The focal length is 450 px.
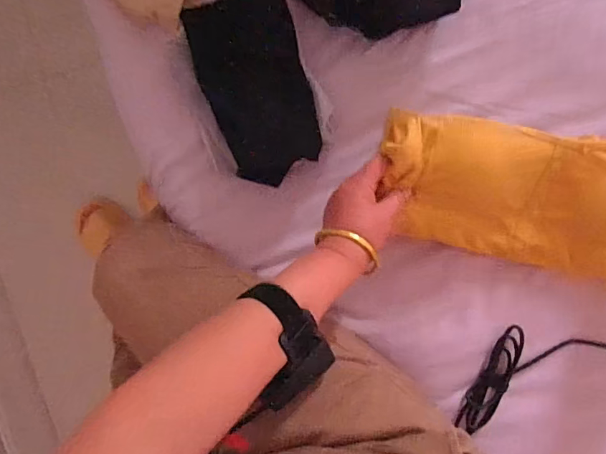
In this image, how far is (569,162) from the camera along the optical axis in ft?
1.356

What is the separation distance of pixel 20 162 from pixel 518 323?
3.657 ft

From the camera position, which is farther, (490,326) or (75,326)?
(75,326)

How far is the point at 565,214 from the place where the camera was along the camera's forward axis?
1.440 ft

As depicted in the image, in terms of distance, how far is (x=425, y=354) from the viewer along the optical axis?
1.636 feet

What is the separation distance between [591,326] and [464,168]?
0.789 ft

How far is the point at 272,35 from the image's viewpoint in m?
0.471

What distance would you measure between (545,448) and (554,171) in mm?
332

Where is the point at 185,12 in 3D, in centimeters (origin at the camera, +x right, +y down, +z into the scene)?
(-11.5, -21.5, 47.8)

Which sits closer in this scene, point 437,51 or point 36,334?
point 437,51

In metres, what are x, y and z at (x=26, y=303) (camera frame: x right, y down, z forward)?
(-0.626, 0.178, 1.117)

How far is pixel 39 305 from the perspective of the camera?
3.728 ft

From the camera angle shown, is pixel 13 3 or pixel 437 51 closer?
pixel 437 51

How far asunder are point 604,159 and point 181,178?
443 millimetres

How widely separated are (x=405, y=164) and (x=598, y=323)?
290 millimetres

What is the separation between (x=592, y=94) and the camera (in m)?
0.460

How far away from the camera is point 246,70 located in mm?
476

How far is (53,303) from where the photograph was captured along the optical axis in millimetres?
1144

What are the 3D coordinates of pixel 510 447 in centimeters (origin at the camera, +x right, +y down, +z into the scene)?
(24.3, 25.9, 50.0)

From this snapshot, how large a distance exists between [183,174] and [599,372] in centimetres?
52.7

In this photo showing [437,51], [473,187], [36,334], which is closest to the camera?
[473,187]

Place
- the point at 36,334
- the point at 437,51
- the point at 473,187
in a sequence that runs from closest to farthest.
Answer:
the point at 473,187
the point at 437,51
the point at 36,334

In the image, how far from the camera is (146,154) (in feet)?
1.824
